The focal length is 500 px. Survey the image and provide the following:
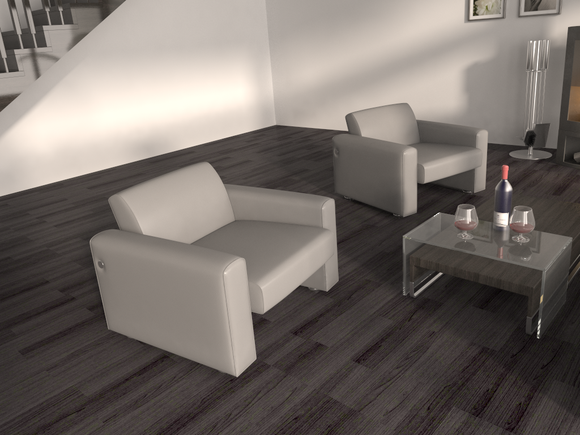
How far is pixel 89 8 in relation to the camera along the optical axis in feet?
15.0

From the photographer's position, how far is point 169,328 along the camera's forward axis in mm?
2211

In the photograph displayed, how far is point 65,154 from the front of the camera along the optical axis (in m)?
5.60

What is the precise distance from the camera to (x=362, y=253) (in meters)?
3.21

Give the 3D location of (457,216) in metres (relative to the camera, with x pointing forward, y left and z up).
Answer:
(2.44, -0.81, -0.09)

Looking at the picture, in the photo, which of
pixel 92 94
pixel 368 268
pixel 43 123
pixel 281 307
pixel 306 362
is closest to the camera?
pixel 306 362

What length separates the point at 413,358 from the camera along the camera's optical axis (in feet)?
7.10

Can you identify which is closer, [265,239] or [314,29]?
[265,239]

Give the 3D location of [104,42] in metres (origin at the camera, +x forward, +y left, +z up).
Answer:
(5.73, 2.12, 1.77)

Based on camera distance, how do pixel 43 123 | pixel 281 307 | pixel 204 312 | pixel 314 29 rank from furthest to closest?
pixel 314 29 → pixel 43 123 → pixel 281 307 → pixel 204 312

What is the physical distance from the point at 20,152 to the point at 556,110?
5.60 m

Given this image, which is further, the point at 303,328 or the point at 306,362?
the point at 303,328

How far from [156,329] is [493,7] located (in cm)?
488

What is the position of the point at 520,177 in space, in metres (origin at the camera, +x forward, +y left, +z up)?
(4.46, -2.05, 0.18)

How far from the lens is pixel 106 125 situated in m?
5.91

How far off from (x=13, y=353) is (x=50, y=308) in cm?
42

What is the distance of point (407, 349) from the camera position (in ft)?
7.32

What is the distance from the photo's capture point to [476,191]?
4085 millimetres

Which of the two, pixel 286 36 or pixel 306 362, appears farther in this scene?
pixel 286 36

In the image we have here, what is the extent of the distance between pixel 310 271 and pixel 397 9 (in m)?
4.70

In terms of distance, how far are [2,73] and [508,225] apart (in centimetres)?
398

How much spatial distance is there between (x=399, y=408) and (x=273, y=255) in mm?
819

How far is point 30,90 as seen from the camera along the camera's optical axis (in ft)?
17.2
